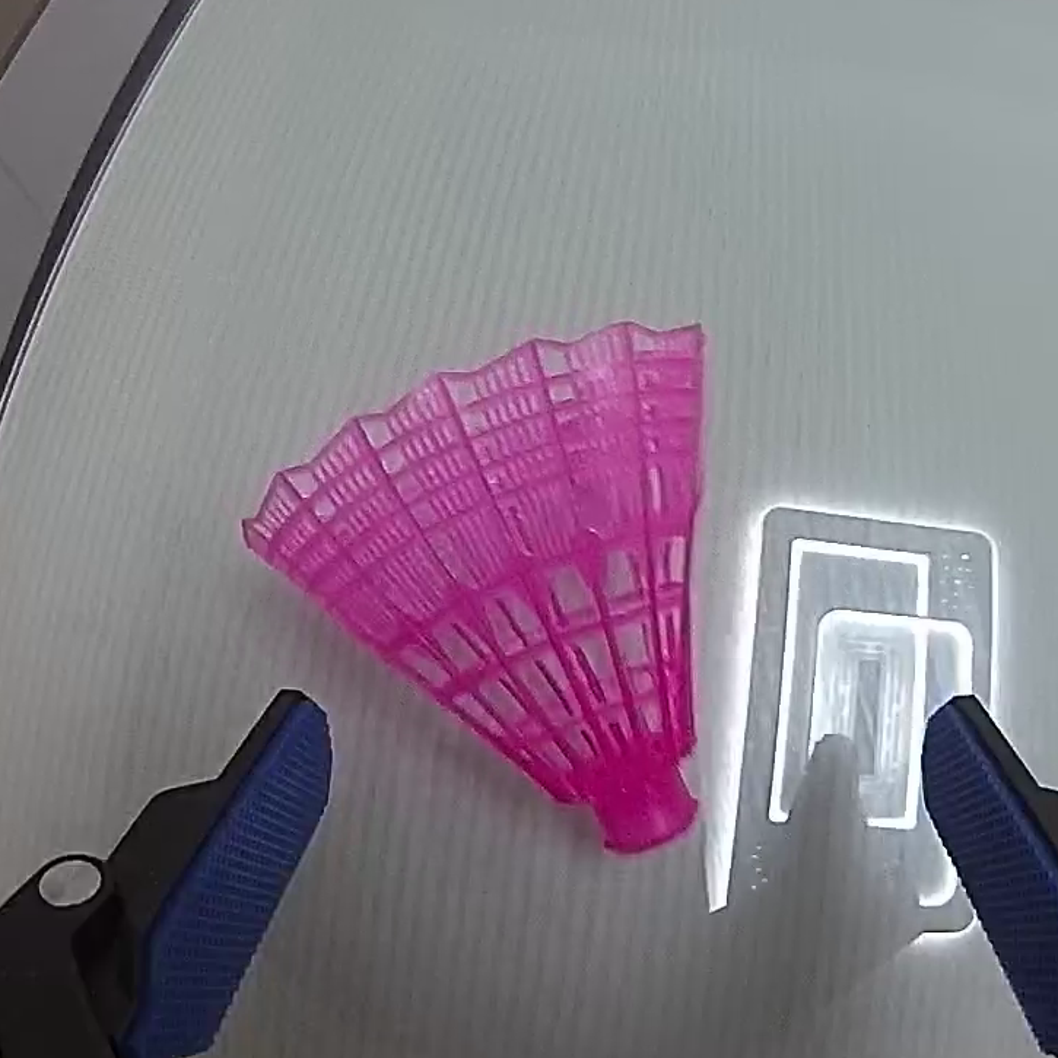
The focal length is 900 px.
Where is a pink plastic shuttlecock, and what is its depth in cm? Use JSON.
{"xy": [533, 578], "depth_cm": 11.1}
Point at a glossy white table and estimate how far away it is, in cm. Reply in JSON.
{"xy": [920, 148], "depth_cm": 18.0}
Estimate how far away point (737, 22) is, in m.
0.190
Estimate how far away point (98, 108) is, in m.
0.819
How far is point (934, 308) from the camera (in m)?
0.165
